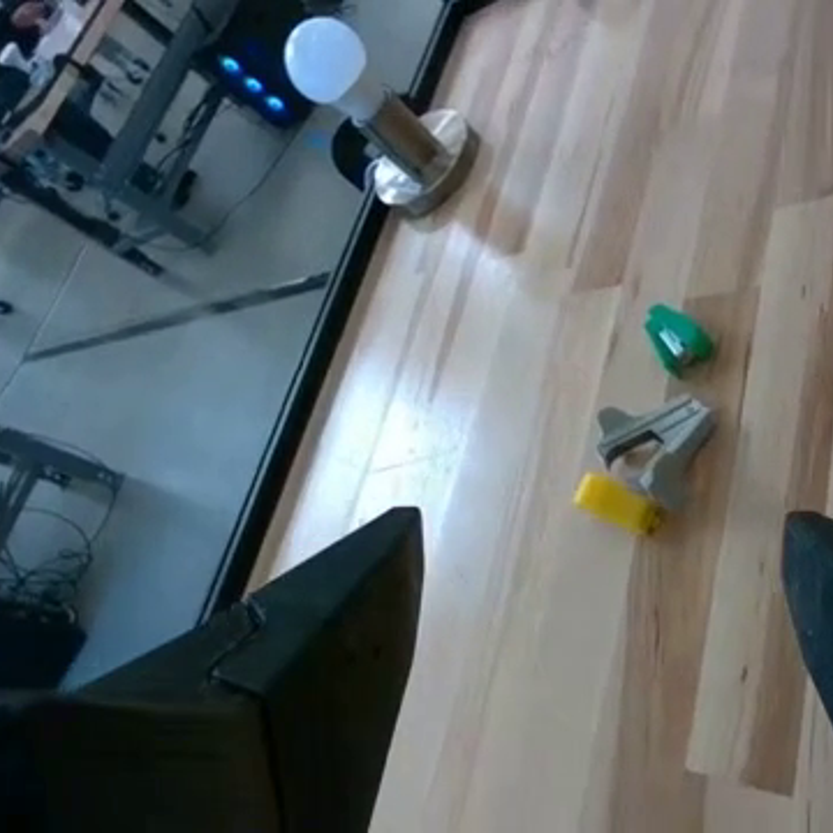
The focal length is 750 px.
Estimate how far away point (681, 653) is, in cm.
32.1
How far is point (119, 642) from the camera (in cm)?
244.3
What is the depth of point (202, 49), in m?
3.45
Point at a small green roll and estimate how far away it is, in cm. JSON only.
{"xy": [679, 341], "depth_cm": 37.8}
